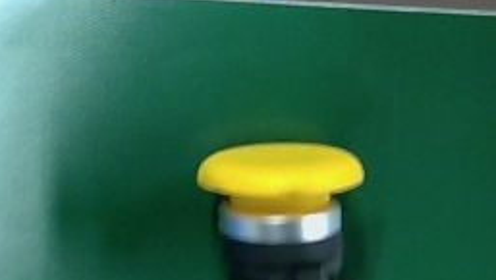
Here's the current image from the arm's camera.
longest side of the yellow button at 265,176 (centimeters) = 4.2
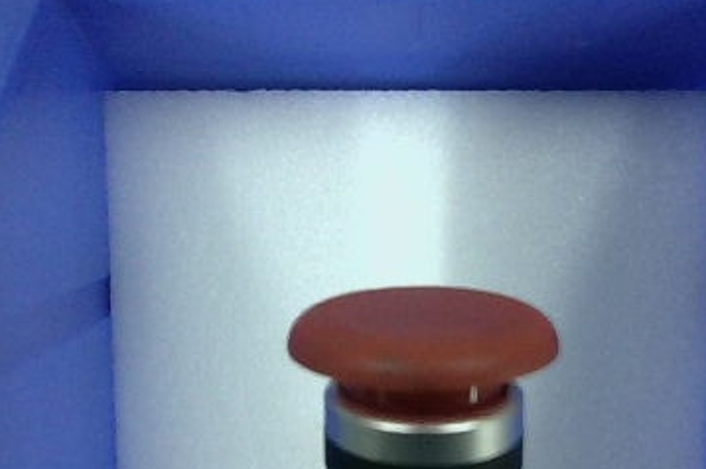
longest side of the red button at 434,351 (centimeters) = 4.0
